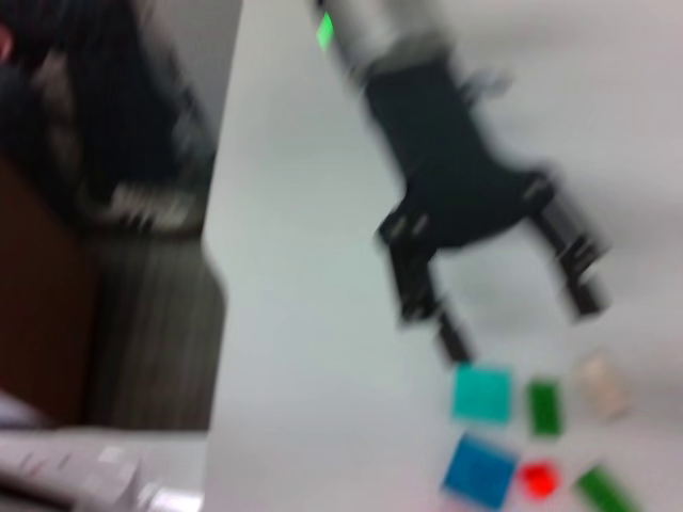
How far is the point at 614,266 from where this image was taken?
42.2 cm

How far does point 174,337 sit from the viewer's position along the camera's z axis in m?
1.30

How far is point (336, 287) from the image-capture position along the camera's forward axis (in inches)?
16.94

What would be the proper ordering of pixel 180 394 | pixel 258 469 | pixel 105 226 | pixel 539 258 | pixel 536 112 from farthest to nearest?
1. pixel 105 226
2. pixel 180 394
3. pixel 536 112
4. pixel 539 258
5. pixel 258 469

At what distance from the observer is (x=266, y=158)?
1.636 feet

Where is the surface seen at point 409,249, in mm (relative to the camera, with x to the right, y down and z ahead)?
(28, -5, 296)

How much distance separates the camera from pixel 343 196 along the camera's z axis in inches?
18.58

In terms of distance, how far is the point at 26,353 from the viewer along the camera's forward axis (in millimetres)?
1067

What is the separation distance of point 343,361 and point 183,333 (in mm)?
959

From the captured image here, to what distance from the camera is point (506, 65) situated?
21.04 inches

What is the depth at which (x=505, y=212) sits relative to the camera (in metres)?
0.30

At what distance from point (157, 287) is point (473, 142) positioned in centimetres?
115.8

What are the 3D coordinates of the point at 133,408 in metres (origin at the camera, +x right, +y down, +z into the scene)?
(-0.404, 0.281, 1.229)

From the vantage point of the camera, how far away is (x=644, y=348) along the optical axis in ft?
1.28

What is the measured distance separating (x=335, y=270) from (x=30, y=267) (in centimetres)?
87.9

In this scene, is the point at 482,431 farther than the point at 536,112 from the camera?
No

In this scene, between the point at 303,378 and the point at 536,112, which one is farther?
the point at 536,112

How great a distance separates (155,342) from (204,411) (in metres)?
0.19

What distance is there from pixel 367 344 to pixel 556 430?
12.0cm

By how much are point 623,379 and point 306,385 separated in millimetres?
186

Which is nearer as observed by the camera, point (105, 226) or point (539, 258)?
point (539, 258)

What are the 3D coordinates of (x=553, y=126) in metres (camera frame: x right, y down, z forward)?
(0.155, -0.101, 0.493)

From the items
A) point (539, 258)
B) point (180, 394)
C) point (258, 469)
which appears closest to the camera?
point (258, 469)
